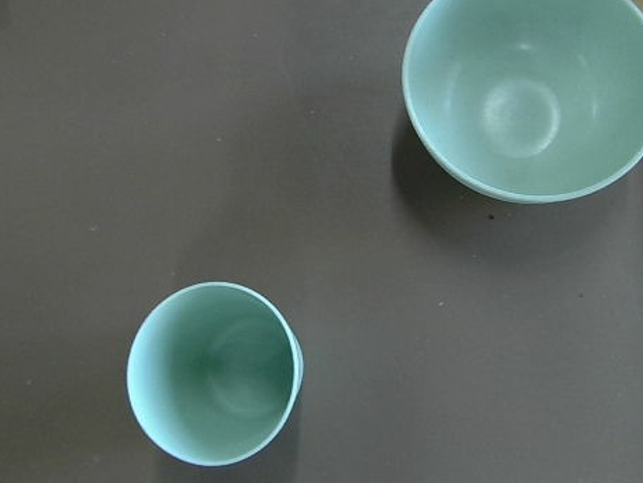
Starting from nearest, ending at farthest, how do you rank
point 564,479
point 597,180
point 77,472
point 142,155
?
1. point 597,180
2. point 564,479
3. point 77,472
4. point 142,155

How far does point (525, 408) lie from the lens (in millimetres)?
349

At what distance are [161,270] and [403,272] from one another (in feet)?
0.465

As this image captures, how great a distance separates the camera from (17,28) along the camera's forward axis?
0.424m

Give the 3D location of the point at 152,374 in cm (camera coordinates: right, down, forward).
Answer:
(-7.9, 6.2, 31.1)

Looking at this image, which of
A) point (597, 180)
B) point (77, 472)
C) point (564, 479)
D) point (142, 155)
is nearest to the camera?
point (597, 180)

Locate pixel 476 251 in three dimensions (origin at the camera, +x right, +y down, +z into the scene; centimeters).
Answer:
(8.9, 0.6, 36.7)

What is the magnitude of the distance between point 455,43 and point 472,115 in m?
0.042

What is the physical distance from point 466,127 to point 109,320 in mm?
235

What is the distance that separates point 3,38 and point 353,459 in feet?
1.122

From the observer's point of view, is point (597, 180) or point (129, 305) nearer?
point (597, 180)

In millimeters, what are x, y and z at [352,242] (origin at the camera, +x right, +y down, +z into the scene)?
(18, 0, 376)

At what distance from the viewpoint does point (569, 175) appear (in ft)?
1.109

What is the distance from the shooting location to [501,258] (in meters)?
0.365

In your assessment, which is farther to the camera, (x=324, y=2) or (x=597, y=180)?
(x=324, y=2)

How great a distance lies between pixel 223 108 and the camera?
0.399 m

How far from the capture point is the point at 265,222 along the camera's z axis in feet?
1.259

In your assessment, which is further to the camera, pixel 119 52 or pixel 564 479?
pixel 119 52

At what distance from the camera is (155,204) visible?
1.290 feet

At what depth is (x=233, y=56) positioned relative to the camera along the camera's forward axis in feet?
1.327

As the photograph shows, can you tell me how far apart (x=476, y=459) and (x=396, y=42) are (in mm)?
248

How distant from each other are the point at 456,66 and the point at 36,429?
1.034 ft

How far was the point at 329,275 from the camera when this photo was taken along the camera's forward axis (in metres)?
0.374
